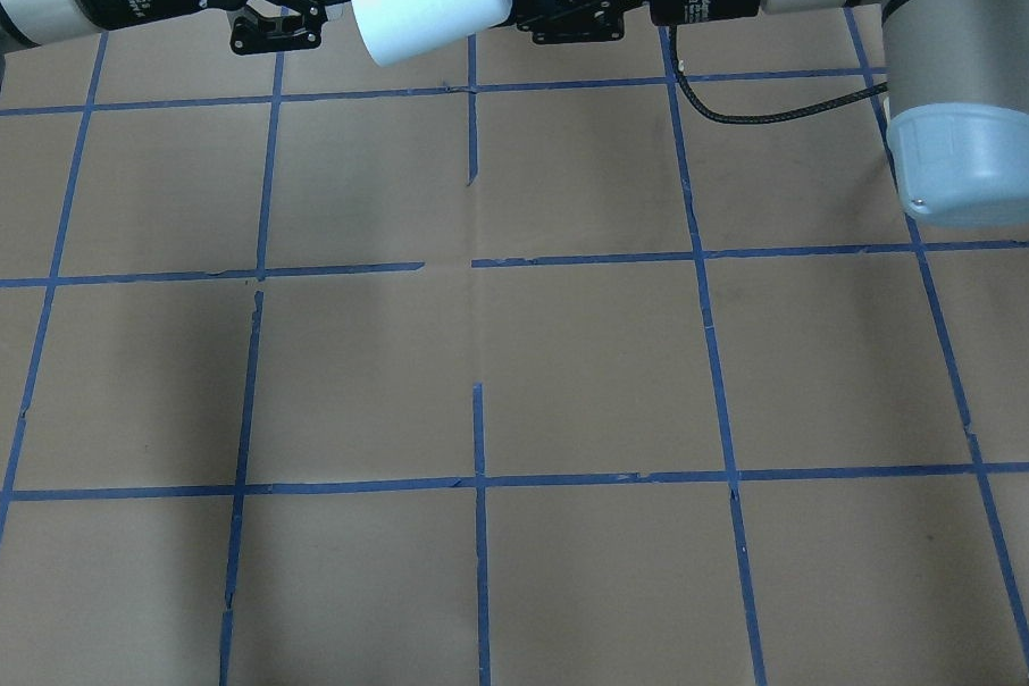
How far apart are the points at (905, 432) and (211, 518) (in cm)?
69.3
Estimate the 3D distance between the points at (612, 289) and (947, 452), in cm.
35.9
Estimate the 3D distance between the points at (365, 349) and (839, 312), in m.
0.506
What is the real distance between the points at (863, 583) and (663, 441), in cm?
21.5
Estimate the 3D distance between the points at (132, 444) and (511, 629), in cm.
42.7
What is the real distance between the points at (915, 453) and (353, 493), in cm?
55.4
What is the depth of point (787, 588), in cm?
73.3
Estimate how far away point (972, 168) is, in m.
0.353
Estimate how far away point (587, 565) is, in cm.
74.9
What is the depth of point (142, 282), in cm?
90.2
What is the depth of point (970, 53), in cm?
35.9
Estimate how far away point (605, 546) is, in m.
0.756
